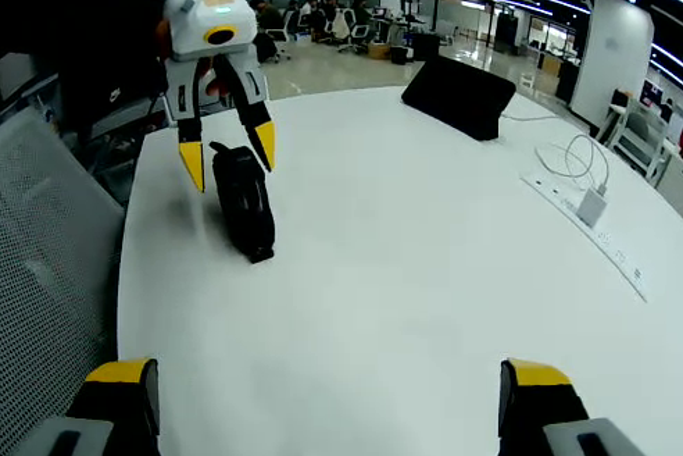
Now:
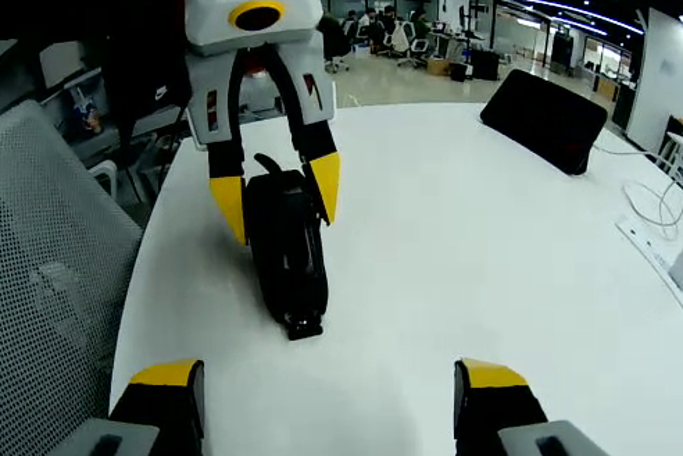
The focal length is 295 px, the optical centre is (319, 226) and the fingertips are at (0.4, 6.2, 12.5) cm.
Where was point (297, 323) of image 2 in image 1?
[256, 250]
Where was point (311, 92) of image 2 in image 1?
[251, 83]
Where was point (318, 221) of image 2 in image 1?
[263, 174]
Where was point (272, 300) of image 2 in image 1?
[236, 234]
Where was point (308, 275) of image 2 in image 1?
[260, 213]
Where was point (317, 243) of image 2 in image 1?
[263, 192]
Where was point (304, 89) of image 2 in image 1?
[246, 81]
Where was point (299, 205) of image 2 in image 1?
[249, 166]
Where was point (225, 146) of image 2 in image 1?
[190, 122]
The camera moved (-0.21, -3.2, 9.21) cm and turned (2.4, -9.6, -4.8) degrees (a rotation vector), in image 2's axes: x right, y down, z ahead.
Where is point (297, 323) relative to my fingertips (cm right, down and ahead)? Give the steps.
Match in image 1: (256, 250)
Lens distortion: small
With the camera's turn undone = (256, 250) rotated by (-2.4, 9.6, 4.8) degrees = (304, 259)
Shift in y = 259 - 323 = -64 px
Pixels from centre = 259 - 226 = 33 px
Depth = (focal length · move down - pixels from centre · move ahead) / shift = (295 · (-3.2) - 33 · 9.21) / (-64) = (-944 - 303.93) / (-64) = -1247.93 / (-64) = 19.5 cm
Right of the camera ≈ -1.5 cm
Down from the camera ≈ 6.7 cm
From the fingertips = (right, down, depth) - fingertips = (-1.5, 6.7, 19.5) - (0.4, 6.2, 12.5) = (-1.9, 0.5, 7.0) cm
Between the fingers? no
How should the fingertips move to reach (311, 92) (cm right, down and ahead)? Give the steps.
Match in image 1: (251, 83)
Lens distortion: too large to triangulate
Depth ≈ 17.5 cm
Right of the camera ≈ -0.5 cm
Down from the camera ≈ -8.5 cm
From the fingertips = (right, down, depth) - fingertips = (-0.5, -8.5, 17.5) - (0.4, 6.2, 12.5) = (-0.9, -14.7, 5.0) cm
Between the fingers? no
